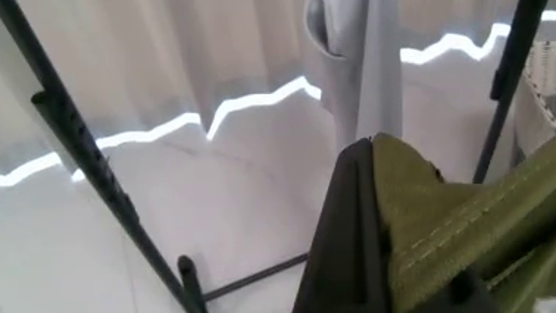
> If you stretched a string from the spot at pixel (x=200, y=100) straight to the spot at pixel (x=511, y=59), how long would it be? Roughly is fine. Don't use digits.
Ninety-six centimetres.
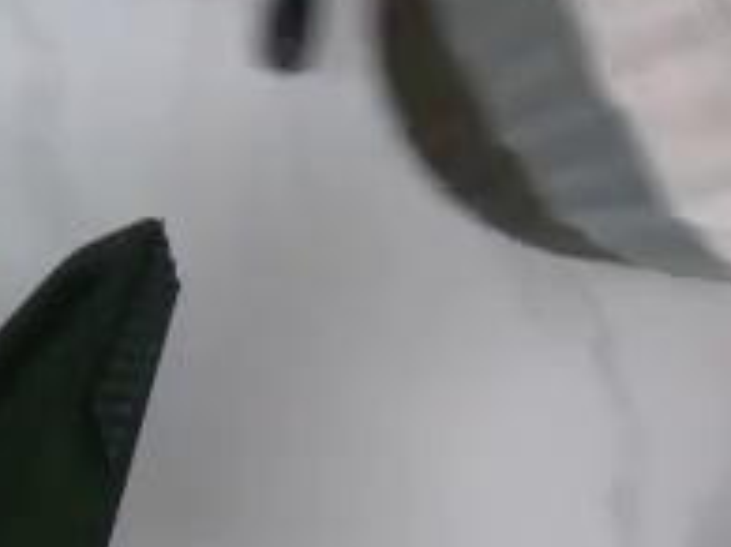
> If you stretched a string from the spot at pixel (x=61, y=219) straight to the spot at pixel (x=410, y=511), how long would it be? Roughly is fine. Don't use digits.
Thirty-one centimetres.
